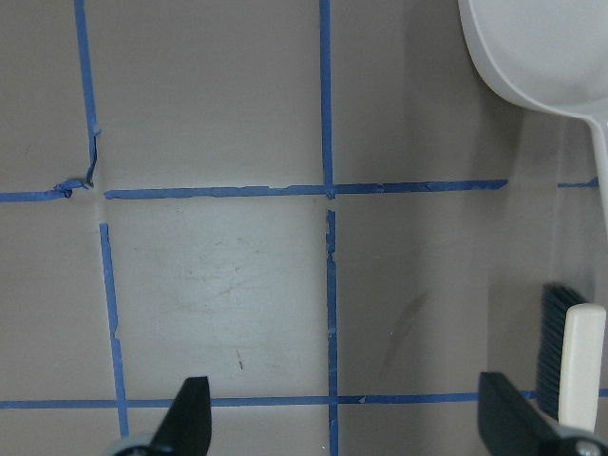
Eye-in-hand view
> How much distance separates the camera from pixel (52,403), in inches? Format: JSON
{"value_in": 19.8}
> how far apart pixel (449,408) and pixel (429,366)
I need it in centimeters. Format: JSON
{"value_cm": 5.6}
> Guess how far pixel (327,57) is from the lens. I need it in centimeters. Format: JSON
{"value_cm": 43.7}
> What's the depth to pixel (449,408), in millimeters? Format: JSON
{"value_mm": 499}
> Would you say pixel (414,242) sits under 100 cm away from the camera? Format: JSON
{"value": true}
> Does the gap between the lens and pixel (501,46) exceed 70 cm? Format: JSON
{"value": false}
